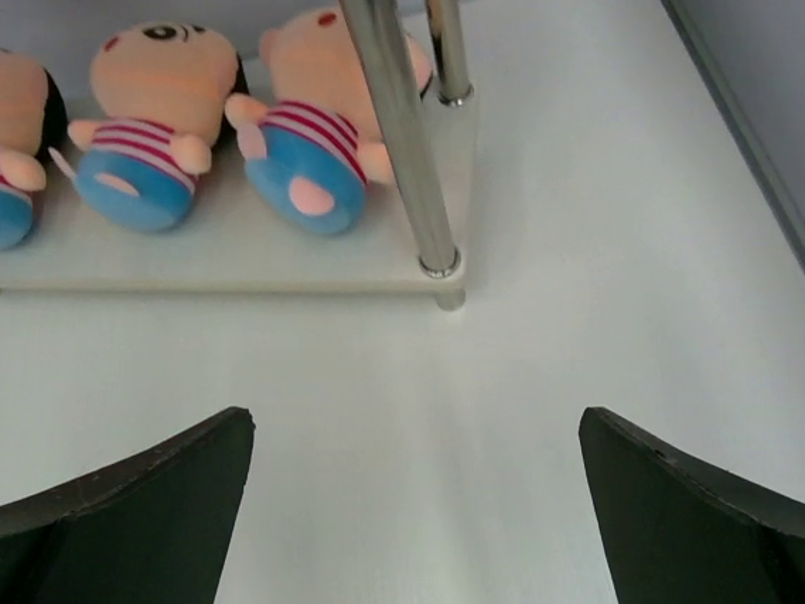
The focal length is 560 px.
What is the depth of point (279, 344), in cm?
46.7
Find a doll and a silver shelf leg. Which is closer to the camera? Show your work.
Doll: at (21, 116), depth ~ 44.3 cm
Silver shelf leg: at (367, 24), depth ~ 21.7 cm
Compare the depths: 21.7 < 44.3
Answer: silver shelf leg
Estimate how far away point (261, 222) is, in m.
0.44
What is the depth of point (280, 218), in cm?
43.7
